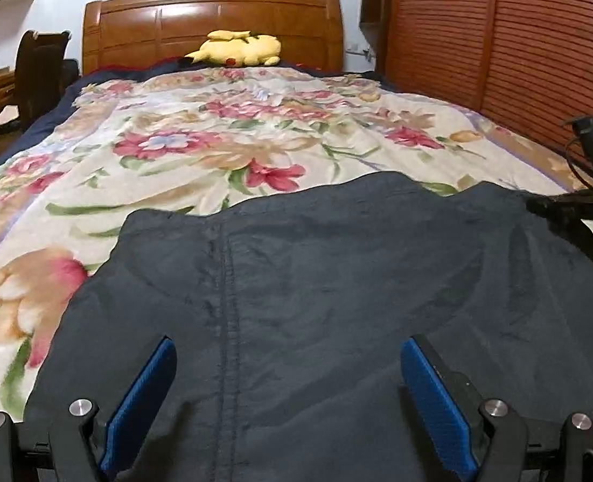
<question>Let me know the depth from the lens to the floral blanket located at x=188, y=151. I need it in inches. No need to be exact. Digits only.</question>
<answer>21</answer>
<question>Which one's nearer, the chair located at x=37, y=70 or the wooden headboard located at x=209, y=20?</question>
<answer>chair</answer>
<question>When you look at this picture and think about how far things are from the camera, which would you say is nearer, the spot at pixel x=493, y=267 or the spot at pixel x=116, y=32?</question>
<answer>spot at pixel x=493, y=267</answer>
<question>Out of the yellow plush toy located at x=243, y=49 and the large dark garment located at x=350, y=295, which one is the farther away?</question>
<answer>yellow plush toy</answer>
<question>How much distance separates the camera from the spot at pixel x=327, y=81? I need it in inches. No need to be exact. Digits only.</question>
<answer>55</answer>
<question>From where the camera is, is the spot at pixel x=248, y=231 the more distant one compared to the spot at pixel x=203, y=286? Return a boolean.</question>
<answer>True</answer>
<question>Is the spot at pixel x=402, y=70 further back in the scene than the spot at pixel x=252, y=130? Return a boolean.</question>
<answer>True</answer>
